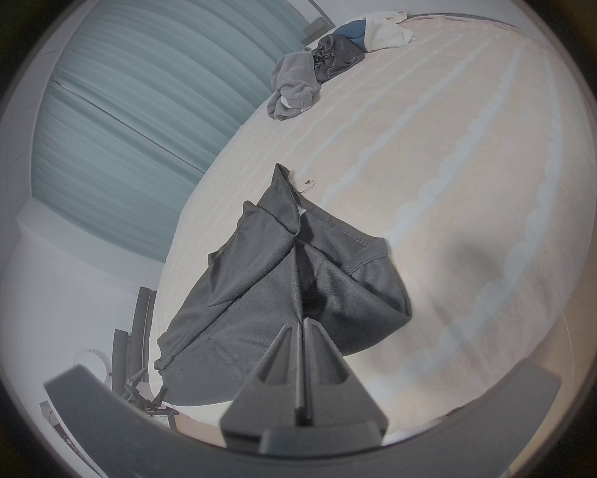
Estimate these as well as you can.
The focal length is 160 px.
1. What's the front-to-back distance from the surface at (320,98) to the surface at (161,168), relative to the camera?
88.3 centimetres.
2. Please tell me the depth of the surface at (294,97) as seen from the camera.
28.2 centimetres.
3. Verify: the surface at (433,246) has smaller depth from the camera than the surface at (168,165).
Yes.
